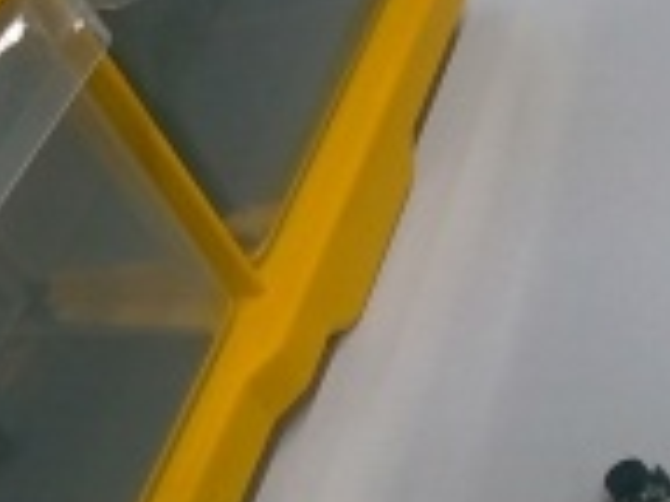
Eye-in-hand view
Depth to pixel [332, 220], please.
About 22.7cm.

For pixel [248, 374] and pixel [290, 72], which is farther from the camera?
The more distant is pixel [290, 72].

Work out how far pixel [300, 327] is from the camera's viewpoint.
That's 21.3cm.

